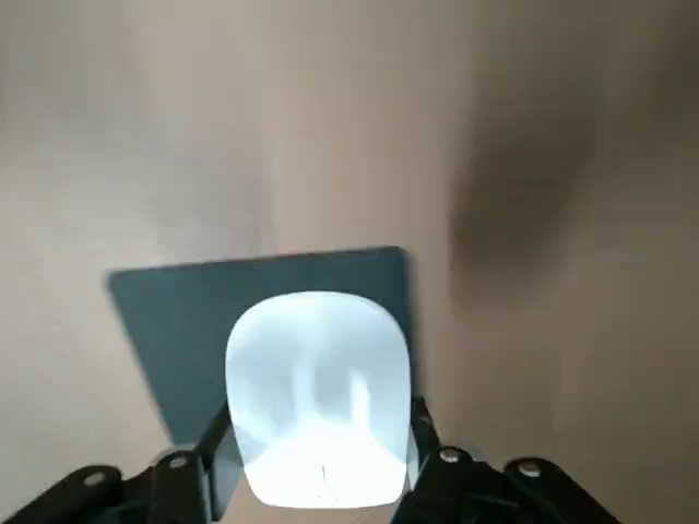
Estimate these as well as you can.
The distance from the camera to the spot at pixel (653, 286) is 24.6 cm.
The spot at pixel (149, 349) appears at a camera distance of 30.3 cm.
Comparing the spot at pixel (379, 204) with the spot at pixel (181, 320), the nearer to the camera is the spot at pixel (379, 204).
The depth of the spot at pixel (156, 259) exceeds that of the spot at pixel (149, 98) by 4.1 cm.
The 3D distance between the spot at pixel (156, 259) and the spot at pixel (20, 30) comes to 13.9 cm.
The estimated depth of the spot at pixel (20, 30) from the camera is 22.2 cm.
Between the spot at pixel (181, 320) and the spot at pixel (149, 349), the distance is 4.0 cm.
